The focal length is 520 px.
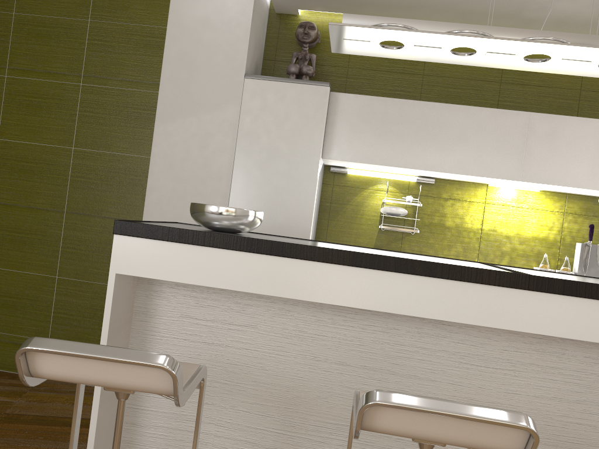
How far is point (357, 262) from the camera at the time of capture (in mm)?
1809

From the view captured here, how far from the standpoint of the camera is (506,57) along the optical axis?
2.11m

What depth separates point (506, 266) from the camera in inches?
92.3

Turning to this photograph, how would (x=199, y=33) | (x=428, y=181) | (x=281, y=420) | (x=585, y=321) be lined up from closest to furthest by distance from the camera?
(x=585, y=321) → (x=281, y=420) → (x=199, y=33) → (x=428, y=181)

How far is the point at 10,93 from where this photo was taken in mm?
3386

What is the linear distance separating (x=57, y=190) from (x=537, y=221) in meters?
3.18

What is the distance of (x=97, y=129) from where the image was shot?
3324 mm

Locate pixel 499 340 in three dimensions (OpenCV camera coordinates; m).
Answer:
(0.75, 0.44, 1.96)

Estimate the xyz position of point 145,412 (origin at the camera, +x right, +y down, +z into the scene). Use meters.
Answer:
(-0.62, 0.76, 2.10)

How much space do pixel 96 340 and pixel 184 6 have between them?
2.20 m

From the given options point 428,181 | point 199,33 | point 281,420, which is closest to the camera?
point 281,420

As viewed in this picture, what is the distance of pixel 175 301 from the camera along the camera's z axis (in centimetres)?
209

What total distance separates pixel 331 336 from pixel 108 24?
8.34ft

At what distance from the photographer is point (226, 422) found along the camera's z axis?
6.77ft

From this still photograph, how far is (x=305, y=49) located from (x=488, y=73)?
126 centimetres

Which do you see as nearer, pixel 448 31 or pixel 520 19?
pixel 448 31

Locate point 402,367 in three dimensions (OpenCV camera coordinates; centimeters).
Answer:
(40, 55, 200)

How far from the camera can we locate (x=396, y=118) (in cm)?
327

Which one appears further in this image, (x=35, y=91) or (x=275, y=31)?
(x=275, y=31)

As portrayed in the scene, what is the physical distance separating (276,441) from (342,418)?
10.9 inches

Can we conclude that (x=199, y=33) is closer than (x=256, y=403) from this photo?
No

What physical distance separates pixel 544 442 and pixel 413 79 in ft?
8.07

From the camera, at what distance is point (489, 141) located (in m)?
3.21
